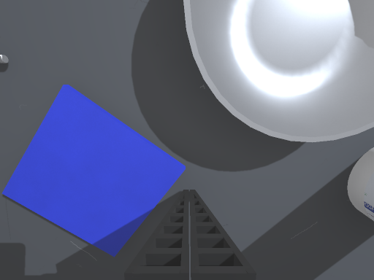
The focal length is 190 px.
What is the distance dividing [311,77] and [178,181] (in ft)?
0.392

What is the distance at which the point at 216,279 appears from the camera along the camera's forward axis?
7.0 centimetres

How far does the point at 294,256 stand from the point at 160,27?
8.45 inches

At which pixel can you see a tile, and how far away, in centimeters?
(91, 173), 14.5 centimeters

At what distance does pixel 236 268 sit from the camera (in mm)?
71

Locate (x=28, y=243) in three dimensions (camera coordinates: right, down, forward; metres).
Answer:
(-0.138, 0.090, 0.168)

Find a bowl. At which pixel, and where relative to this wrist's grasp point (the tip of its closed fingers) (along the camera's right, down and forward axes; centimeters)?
[288,64], offset (6.5, -9.3, -2.6)

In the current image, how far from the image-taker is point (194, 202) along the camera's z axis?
13.1 cm

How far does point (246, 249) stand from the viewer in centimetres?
17.1

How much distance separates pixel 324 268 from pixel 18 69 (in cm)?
29.5

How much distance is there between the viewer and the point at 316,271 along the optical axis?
0.177 metres

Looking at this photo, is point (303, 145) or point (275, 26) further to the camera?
point (303, 145)

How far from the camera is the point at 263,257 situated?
17.3cm

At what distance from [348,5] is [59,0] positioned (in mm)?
178

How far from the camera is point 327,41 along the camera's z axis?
12.4cm

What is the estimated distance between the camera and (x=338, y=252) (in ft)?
0.563

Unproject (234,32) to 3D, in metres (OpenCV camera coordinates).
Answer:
(0.030, -0.067, 0.121)
